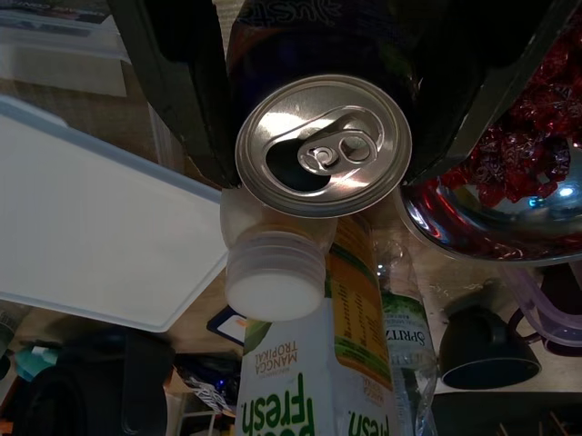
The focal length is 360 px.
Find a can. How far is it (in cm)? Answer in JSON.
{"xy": [322, 74], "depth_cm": 7.3}
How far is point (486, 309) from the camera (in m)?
0.404
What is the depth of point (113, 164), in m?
0.202
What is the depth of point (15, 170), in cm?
19.8
